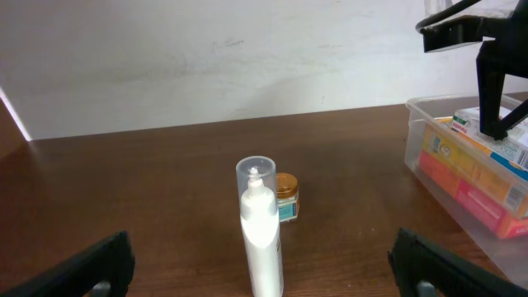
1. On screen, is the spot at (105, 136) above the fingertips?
yes
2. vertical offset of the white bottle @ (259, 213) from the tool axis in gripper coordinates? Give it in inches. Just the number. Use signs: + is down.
2.1
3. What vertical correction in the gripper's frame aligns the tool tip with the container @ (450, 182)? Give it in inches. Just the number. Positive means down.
4.1
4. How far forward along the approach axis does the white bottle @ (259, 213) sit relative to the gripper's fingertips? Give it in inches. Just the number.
3.2
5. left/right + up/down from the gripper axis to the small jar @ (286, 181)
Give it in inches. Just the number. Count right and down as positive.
[1.0, 4.0]
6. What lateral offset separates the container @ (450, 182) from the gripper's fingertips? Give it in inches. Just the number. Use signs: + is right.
8.8
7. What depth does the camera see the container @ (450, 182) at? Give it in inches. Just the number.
12.6
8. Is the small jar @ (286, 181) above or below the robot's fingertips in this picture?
above
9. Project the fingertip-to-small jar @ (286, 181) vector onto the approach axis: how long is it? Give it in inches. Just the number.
7.8
